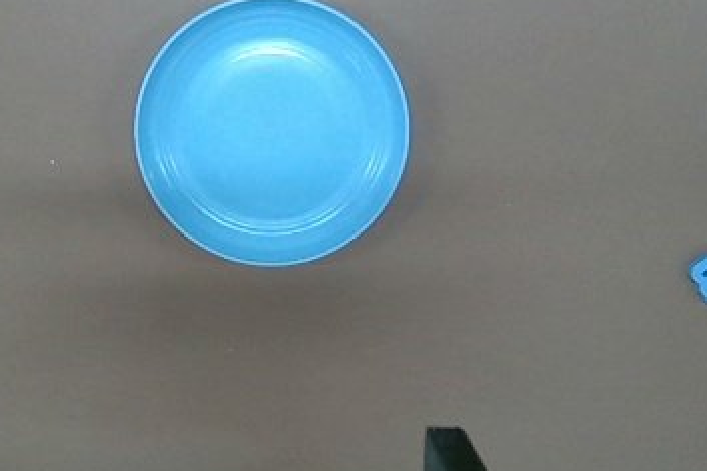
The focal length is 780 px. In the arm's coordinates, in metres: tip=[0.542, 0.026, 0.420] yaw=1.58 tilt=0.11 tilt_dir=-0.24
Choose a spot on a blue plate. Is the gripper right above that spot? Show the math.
Blue plate: at (273, 117)
Spot straight below the gripper: (247, 124)
Gap right in the picture ~ 0.019 m
Gap up in the picture ~ 0.005 m
Picture right, in the arm's axes = (cos(yaw), sin(yaw)) = (cos(1.58), sin(1.58)) = (-0.009, 1.000)
Picture up, in the arm's axes = (-sin(yaw), cos(yaw)) = (-1.000, -0.009)
Move = gap right * picture right + gap up * picture up = 0.019 * (-0.009, 1.000) + 0.005 * (-1.000, -0.009) = (-0.005, 0.019) m
New position = tip + move = (0.542, 0.026) + (-0.005, 0.019) = (0.537, 0.045) m
Length of the move = sqrt((-0.005)**2 + 0.019**2) = 0.01965 m
Lined up (within 0.02 m)? 0.01965 < 0.02, so yes
